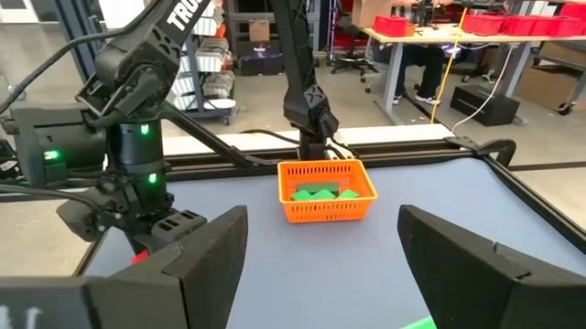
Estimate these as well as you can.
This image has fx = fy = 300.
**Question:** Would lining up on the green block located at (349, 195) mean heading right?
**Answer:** Yes

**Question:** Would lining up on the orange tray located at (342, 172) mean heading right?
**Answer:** Yes

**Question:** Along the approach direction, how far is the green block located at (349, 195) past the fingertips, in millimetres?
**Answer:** 342

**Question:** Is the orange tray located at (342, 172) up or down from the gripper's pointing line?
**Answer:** down

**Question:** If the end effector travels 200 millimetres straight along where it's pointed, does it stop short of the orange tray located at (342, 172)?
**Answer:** Yes

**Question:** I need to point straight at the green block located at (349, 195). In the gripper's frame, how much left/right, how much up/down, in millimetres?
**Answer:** right: 78; down: 160

